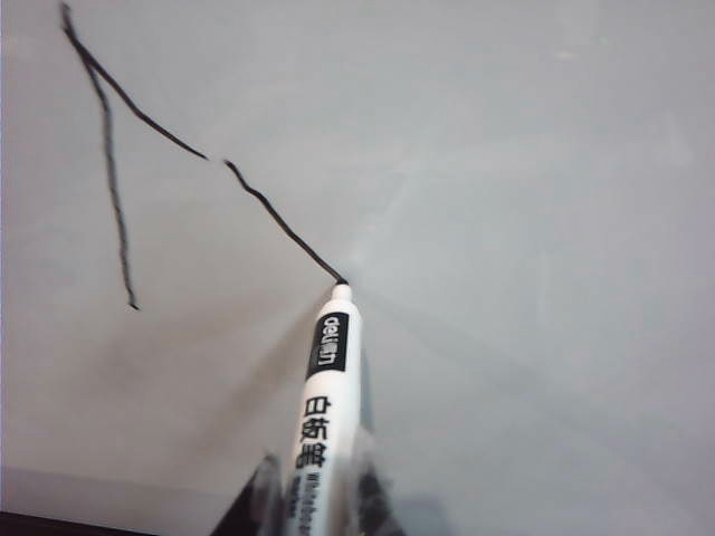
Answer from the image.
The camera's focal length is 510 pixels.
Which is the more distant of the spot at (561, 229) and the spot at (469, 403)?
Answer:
The spot at (469, 403).
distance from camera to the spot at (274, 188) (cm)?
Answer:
17.0 cm.
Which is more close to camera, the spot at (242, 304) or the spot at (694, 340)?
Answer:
The spot at (694, 340).
